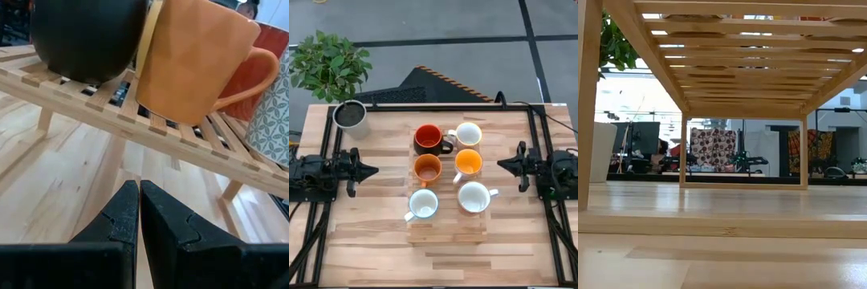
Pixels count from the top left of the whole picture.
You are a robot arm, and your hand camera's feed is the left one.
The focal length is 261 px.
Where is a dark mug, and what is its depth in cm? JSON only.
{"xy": [88, 36], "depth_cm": 21.8}
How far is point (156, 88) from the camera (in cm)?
24.0
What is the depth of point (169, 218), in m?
0.071
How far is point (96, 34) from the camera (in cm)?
21.7
